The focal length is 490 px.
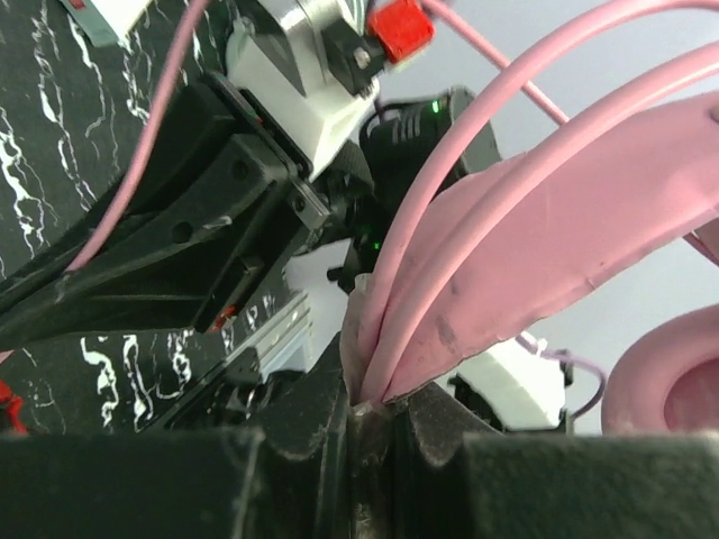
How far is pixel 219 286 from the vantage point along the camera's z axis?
0.724ft

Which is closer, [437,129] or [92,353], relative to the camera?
[437,129]

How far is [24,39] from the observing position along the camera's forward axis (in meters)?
0.420

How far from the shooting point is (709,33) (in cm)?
58.5

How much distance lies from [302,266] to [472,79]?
0.427 m

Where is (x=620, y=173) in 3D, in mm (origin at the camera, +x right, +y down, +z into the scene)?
(49, -18, 89)

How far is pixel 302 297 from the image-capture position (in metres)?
0.903

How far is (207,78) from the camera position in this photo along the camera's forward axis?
0.192 m

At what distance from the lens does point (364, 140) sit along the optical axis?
25.8 centimetres

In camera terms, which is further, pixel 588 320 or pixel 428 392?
pixel 588 320

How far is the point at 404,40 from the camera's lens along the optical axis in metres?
0.171

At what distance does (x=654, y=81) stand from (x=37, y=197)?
483 millimetres

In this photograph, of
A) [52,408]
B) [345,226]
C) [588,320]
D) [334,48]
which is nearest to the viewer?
[334,48]

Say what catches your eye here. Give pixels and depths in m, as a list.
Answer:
- pink headphones [610,212]: 0.087 m

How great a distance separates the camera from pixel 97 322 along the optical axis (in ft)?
0.659

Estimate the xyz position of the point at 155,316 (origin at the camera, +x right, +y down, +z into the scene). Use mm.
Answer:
(-91, 21, 221)

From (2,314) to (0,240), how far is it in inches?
11.04

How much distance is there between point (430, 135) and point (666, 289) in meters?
0.648
